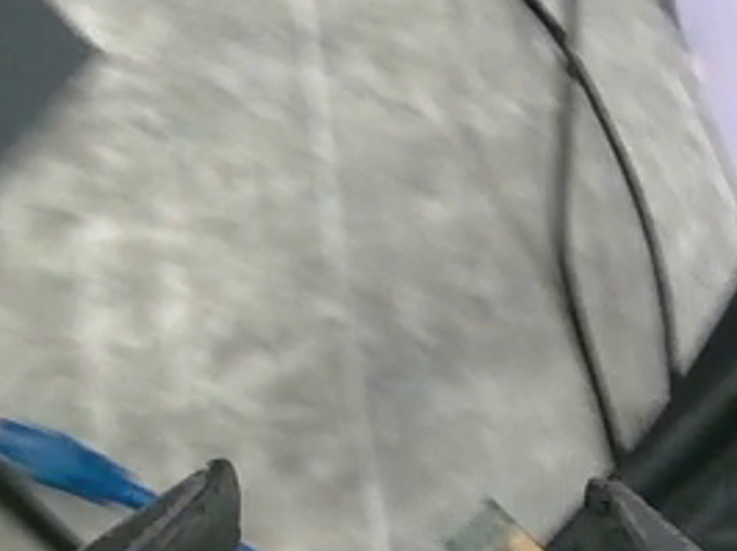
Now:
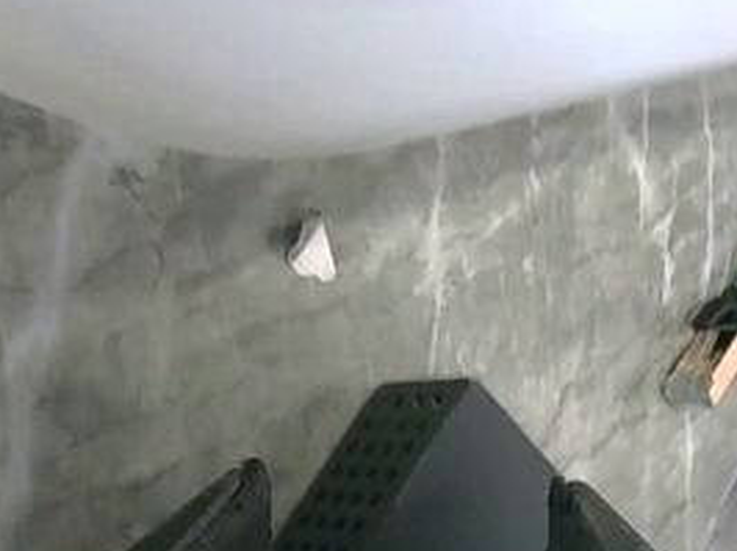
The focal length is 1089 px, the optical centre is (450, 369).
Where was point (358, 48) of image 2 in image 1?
out of view
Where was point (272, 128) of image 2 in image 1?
out of view
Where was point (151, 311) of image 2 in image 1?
out of view
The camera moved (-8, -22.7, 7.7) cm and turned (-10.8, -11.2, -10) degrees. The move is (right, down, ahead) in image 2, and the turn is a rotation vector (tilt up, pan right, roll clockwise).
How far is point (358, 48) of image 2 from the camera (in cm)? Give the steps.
In image 1: out of view, so can't triangulate
Depth by eye: about 6.5 cm
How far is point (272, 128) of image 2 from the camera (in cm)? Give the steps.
In image 1: out of view, so can't triangulate
Depth by eye: about 6.3 cm
